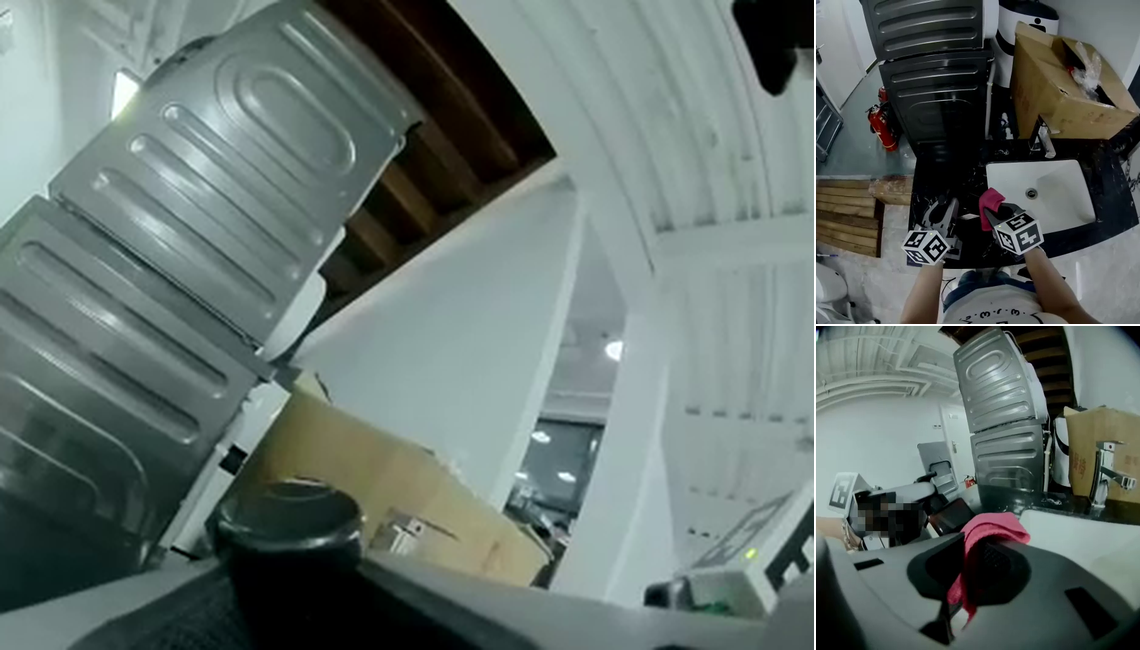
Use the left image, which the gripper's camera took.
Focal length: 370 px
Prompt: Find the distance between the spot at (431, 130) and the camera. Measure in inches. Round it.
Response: 70 inches.

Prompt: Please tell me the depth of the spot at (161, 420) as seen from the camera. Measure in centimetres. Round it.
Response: 49 centimetres, roughly.

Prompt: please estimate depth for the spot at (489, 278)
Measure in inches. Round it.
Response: The depth is 70 inches.

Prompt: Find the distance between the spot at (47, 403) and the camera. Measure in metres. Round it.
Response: It's about 0.36 metres away.

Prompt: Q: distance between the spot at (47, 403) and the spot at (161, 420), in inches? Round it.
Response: They're about 7 inches apart.

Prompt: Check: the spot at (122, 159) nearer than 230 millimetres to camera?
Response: No.

